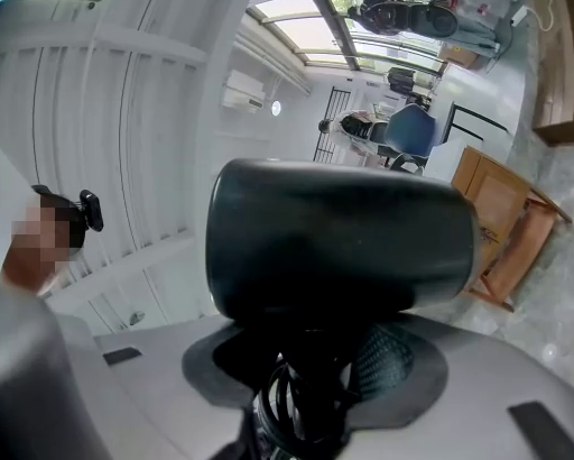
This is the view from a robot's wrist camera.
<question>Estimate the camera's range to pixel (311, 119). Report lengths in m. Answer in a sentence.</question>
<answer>The distance from the camera to pixel (311, 119) is 6.13 m.</answer>
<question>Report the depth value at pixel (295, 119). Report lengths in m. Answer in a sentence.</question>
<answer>From where the picture was taken, pixel (295, 119) is about 6.26 m away.</answer>
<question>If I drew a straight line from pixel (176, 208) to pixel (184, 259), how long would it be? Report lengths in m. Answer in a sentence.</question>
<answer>The real-world distance between pixel (176, 208) and pixel (184, 259) is approximately 0.66 m.</answer>
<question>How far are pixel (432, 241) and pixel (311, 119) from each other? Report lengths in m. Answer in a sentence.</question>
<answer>In the real scene, pixel (432, 241) and pixel (311, 119) are separated by 7.64 m, point to point.</answer>
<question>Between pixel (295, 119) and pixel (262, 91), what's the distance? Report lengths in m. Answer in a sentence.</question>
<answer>Going straight from pixel (295, 119) to pixel (262, 91) covers 1.95 m.</answer>
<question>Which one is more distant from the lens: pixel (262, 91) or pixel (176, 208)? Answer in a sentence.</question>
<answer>From the camera's viewpoint, the farther of pixel (262, 91) and pixel (176, 208) is pixel (262, 91).</answer>
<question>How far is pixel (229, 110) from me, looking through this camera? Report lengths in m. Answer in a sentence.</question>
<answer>The image puts pixel (229, 110) at a depth of 4.35 m.</answer>
